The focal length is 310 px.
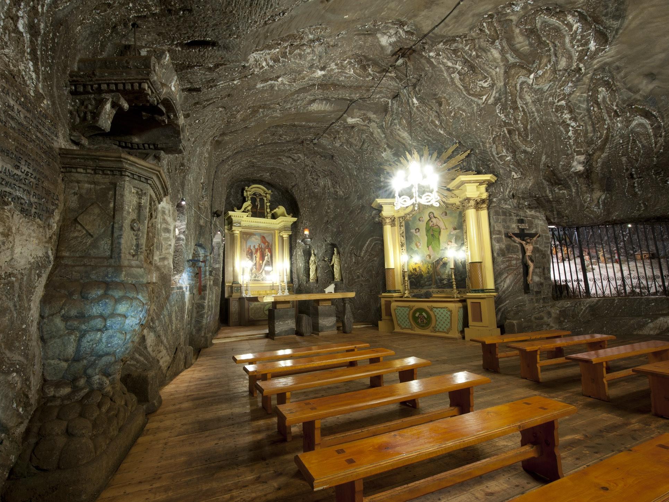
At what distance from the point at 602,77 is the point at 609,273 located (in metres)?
6.24

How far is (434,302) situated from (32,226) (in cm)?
687

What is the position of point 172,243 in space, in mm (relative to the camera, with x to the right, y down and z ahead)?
(-2138, -94, 4103)

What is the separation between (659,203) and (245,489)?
978 cm

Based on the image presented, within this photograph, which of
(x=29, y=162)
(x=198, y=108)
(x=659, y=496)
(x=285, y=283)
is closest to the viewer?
(x=659, y=496)

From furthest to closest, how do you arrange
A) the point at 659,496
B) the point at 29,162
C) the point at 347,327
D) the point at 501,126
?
the point at 347,327, the point at 501,126, the point at 29,162, the point at 659,496

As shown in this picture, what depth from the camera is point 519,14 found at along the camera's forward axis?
491cm

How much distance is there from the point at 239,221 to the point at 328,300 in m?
4.98

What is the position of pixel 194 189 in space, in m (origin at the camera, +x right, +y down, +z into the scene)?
(-2.47, -1.08, 5.50)

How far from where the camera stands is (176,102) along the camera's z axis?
2.50 m

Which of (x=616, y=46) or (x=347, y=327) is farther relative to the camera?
(x=347, y=327)

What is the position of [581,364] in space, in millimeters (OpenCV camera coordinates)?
(2348, 1079, 3016)

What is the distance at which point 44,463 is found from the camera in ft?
5.18

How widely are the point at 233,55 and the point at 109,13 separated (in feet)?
5.28

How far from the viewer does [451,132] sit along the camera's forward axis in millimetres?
7136

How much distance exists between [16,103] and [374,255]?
8.62m

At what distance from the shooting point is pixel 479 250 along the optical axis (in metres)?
6.97

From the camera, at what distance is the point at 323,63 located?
5396 millimetres

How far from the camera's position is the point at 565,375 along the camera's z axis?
11.8 feet

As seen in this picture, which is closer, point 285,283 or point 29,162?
point 29,162

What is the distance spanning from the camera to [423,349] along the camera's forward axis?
548 centimetres

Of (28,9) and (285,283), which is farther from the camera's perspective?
(285,283)

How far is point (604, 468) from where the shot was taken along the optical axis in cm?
128
